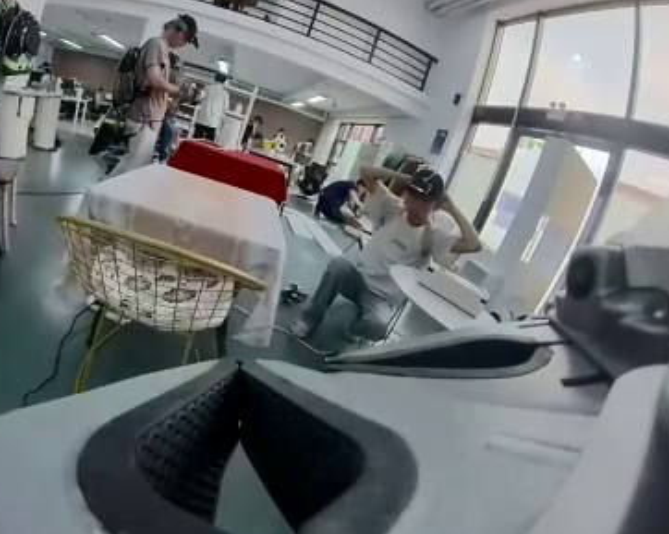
[request] Need depth of the table at (183,202) from the camera. Give it in cm. Roughly is fine.
[reply] 77
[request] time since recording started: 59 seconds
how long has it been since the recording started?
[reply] it's been 59 seconds since the recording started.
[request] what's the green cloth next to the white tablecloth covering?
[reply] the cloth there is red, not green
[request] Check which of the spot at pixel (202,196) and the spot at pixel (141,206) is farther from the camera.
[reply] spot at pixel (202,196)
[request] Is the spot at pixel (396,303) less than 300 cm out from the lens?
[reply] Yes.
[request] Which is closest to the camera between the spot at pixel (239,36) and the spot at pixel (21,357)?
[reply] spot at pixel (21,357)
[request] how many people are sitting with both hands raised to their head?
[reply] there is one person sitting like that.
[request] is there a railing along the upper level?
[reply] yes, a dark railing runs along the upper level.
